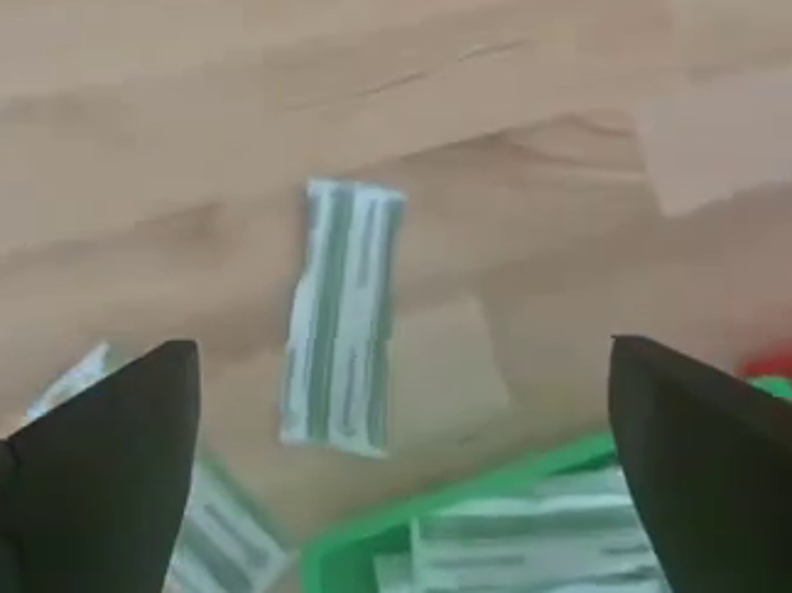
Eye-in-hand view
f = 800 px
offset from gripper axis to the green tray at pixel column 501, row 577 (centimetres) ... right 4 and down 12
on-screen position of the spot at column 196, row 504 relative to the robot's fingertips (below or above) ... below
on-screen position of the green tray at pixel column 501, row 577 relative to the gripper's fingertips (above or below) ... below
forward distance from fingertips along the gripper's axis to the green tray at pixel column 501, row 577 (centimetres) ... 9
